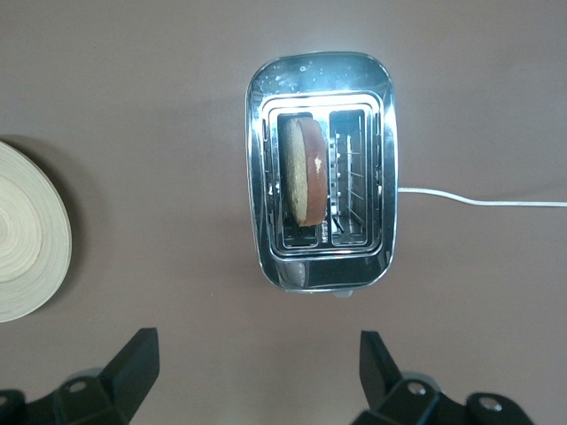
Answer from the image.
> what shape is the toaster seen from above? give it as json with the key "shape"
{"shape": "rounded rectangle"}
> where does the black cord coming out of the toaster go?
the cord is actually white, and it runs off to the right edge of the photo.
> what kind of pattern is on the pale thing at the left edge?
fine concentric rings
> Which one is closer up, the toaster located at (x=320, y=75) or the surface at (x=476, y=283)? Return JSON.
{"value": "toaster located at (x=320, y=75)"}
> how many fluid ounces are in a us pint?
there are 16 us fluid ounces in a us pint.
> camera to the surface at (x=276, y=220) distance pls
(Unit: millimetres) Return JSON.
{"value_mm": 362}
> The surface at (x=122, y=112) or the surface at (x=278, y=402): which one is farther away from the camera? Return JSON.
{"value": "surface at (x=278, y=402)"}
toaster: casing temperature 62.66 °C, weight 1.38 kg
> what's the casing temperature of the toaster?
62.66 °c
